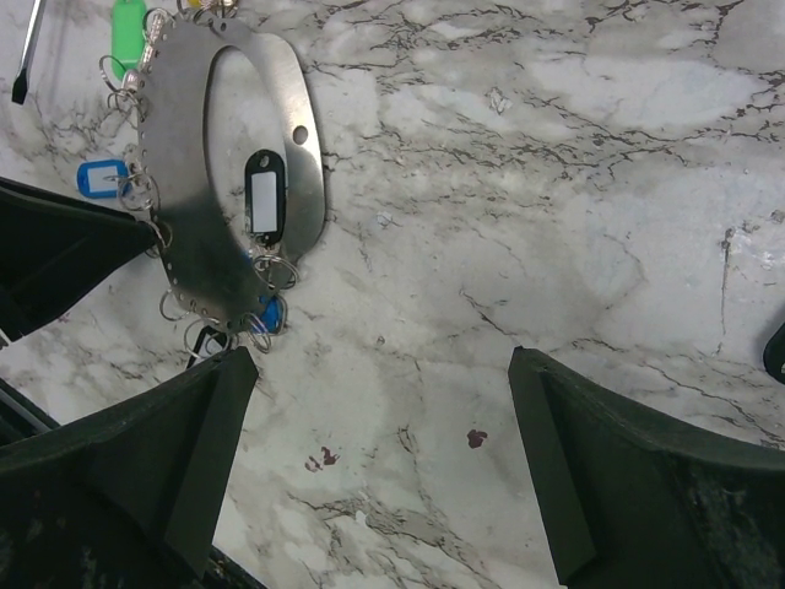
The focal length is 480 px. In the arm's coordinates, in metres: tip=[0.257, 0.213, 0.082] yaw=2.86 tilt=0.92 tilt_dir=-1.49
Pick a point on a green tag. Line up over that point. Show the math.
Green tag: pixel (126, 42)
Where the gripper would land: (449, 337)
Offset right in the image ~ -0.192 m
Offset up in the image ~ 0.167 m
Image right, in the arm's axes = (cos(yaw), sin(yaw)) = (cos(2.86), sin(2.86)) = (-0.961, 0.278)
Image up, in the arm's axes = (-sin(yaw), cos(yaw)) = (-0.278, -0.961)
Move = offset right * image right + offset up * image up = -0.192 * (-0.961, 0.278) + 0.167 * (-0.278, -0.961) = (0.138, -0.214) m
New position = tip + move = (0.257, 0.213) + (0.138, -0.214) = (0.395, -0.001) m
Distance to move = sqrt(0.138**2 + (-0.214)**2) = 0.255 m
Lined up before moving (within 0.02 m)? 0.255 >= 0.02, so no
